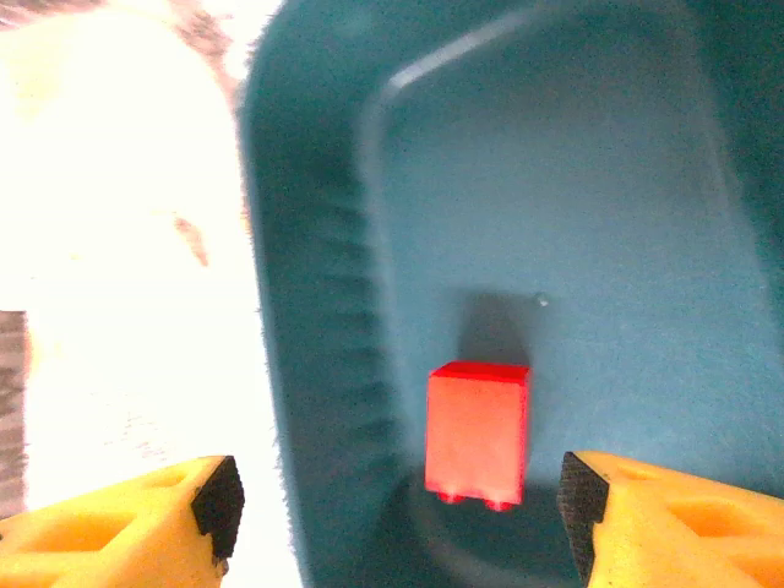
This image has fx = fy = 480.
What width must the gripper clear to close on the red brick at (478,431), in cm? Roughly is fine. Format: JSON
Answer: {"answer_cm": 3}
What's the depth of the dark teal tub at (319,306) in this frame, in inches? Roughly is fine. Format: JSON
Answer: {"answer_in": 7}
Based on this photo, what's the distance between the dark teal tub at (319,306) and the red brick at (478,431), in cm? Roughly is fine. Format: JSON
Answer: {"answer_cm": 8}
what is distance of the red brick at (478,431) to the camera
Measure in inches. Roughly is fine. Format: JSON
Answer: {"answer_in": 6}
